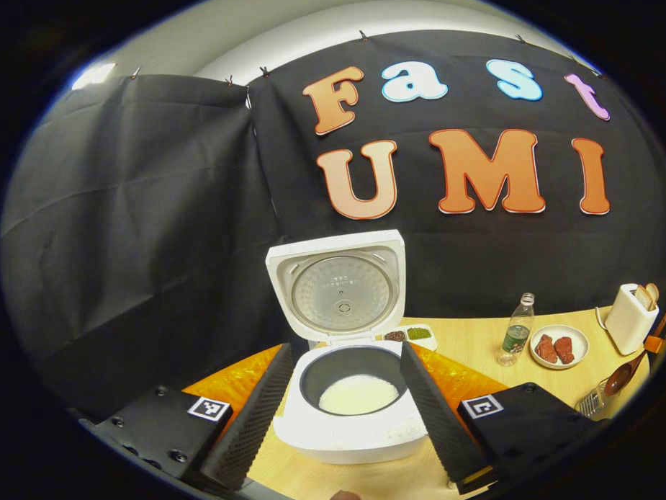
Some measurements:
Prompt: Say the depth of the surface at (365,351). A rough figure will do.
Response: about 41 cm

Prompt: Is the surface at (380,395) less than 80 cm from the camera?
Response: yep

Prompt: The surface at (217,186) and the surface at (304,91): distance? A rough figure will do.
Response: about 61 cm

Prompt: For my depth test, please say which of the surface at (304,91) and the surface at (504,164) is the farther object.
Response: the surface at (304,91)

Prompt: Length of the straight line joining the surface at (330,283) and the surface at (398,222)? A rough figure will do.
Response: about 47 cm

Prompt: How far back from the lens is the surface at (330,283)? A rough figure will do.
Response: about 39 cm

Prompt: Let me know the depth of the surface at (398,222). A rough figure will do.
Response: about 77 cm

Prompt: Please report the distance between the lens and the surface at (217,186). A rough figure will do.
Response: about 79 cm

